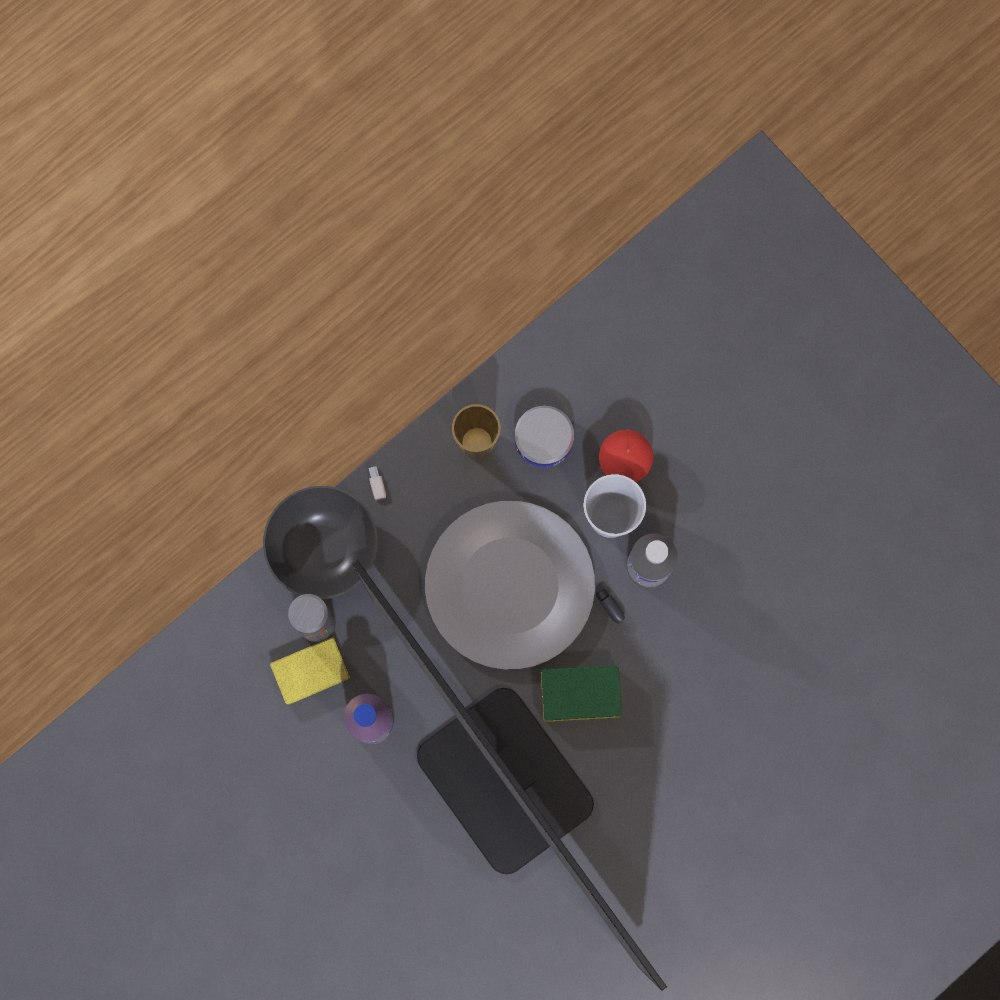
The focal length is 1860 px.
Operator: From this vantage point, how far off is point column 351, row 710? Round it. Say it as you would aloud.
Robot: eight feet
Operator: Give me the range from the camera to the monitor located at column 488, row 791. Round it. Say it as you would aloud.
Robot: eight feet
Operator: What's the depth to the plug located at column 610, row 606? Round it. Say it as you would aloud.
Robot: nine feet
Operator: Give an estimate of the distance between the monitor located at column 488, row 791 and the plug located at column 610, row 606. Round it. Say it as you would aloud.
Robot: one foot
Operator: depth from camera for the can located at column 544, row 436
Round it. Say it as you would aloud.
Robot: nine feet
